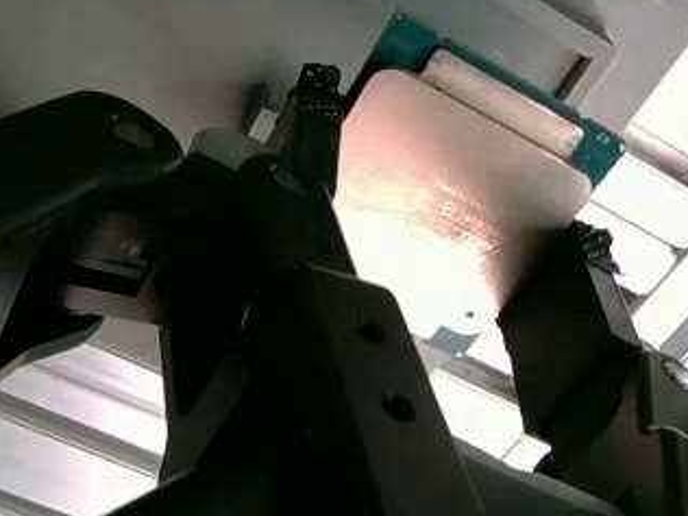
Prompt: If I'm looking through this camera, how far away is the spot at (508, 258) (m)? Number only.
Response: 0.147

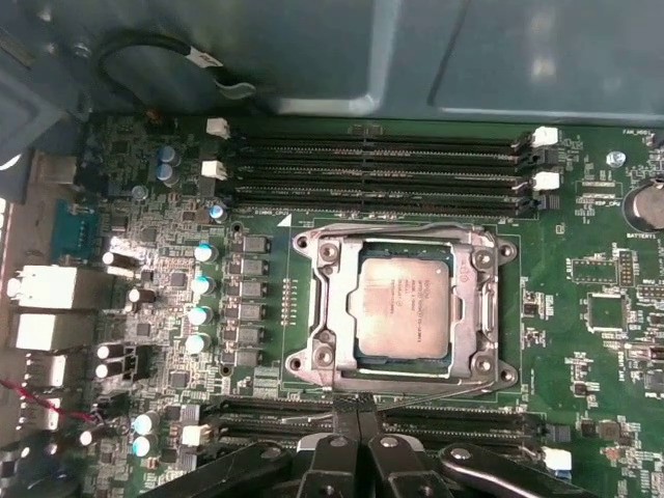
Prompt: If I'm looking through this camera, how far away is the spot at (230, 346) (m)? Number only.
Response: 0.188

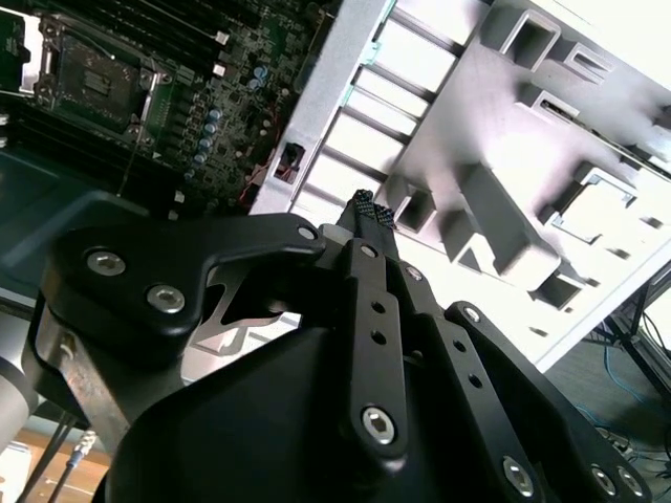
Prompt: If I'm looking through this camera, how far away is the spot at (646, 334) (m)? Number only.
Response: 1.138

